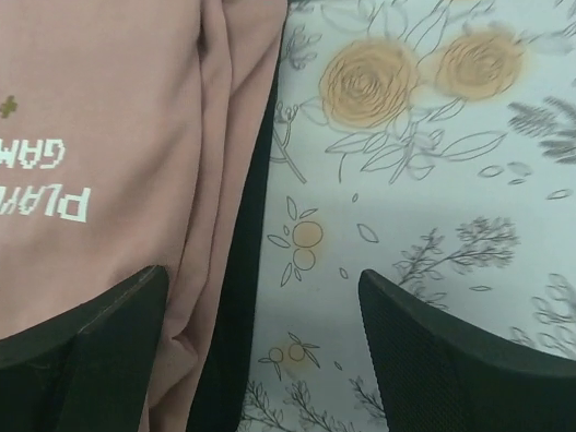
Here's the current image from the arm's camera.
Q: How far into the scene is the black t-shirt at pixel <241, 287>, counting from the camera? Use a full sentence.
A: Along the camera's viewing axis, the black t-shirt at pixel <241, 287> is 17.0 cm out.
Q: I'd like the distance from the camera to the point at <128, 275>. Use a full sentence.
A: The point at <128, 275> lies at roughly 14.6 cm from the camera.
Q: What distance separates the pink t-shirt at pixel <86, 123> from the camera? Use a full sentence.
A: The estimated depth of the pink t-shirt at pixel <86, 123> from the camera is 16.4 cm.
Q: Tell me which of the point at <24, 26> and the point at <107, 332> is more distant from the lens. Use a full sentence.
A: Ranking the point at <24, 26> and the point at <107, 332> by depth, the farther comes out as the point at <24, 26>.
